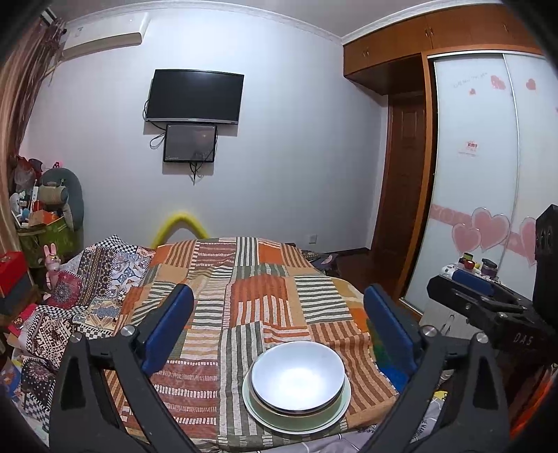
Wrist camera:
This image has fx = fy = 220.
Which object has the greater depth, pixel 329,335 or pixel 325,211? Pixel 325,211 sits farther back.
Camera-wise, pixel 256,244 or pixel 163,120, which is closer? Looks like pixel 256,244.
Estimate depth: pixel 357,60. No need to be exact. Approximately 5 ft.
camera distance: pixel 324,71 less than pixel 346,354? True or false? false
